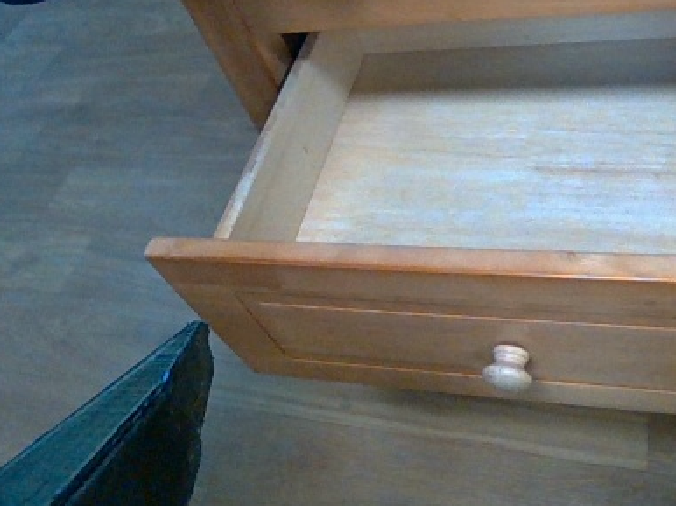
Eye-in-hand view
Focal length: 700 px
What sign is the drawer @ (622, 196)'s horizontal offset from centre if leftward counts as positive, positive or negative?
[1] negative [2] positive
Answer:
1
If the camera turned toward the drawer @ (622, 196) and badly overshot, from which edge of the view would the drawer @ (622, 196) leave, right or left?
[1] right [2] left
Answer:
2
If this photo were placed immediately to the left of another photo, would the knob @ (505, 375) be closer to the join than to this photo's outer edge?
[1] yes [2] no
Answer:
1
